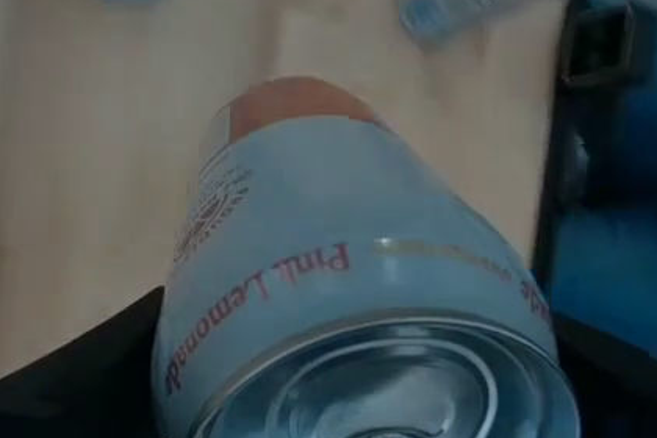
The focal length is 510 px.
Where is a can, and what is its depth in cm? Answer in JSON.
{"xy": [363, 388], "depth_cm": 6.9}
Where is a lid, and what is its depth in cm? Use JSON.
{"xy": [401, 413], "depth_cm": 7.1}
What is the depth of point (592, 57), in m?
0.32
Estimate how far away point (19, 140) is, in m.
0.26
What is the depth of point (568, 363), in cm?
7.9
